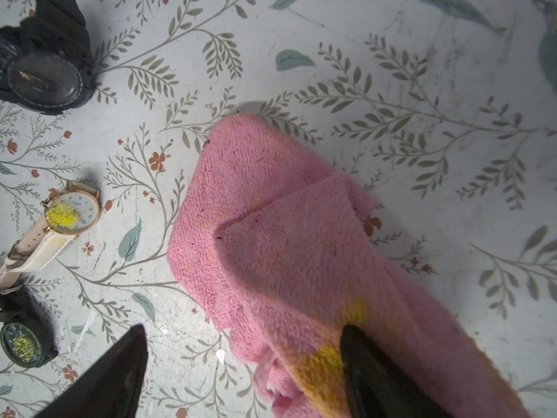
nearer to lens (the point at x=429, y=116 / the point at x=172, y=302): The point at x=429, y=116.
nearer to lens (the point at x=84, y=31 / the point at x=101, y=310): The point at x=84, y=31.
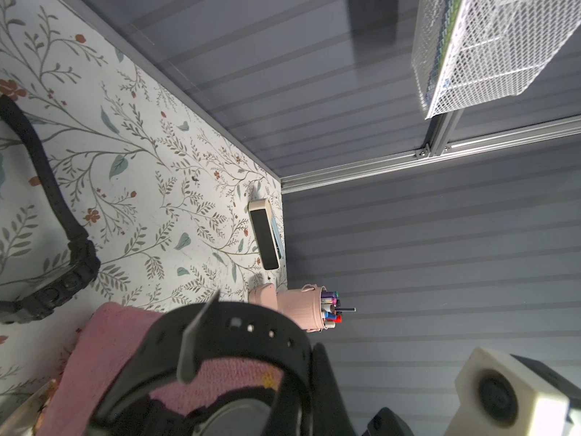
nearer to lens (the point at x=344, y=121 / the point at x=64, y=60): The point at x=64, y=60.
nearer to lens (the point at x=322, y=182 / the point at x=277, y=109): The point at x=277, y=109.
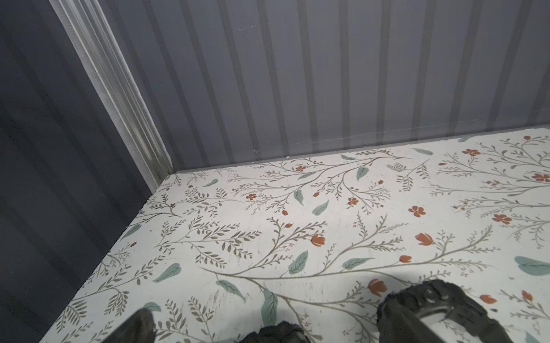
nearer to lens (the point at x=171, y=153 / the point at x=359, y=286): The point at x=359, y=286.
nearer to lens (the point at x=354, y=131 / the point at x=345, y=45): The point at x=345, y=45.
